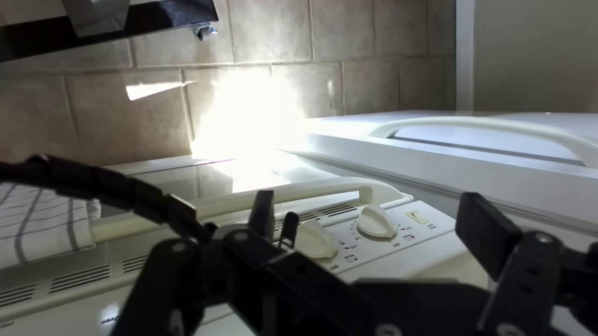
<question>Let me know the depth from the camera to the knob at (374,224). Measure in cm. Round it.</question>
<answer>The knob at (374,224) sits about 42 centimetres away.</answer>
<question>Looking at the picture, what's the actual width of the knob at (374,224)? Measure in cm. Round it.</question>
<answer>Just about 5 centimetres.</answer>
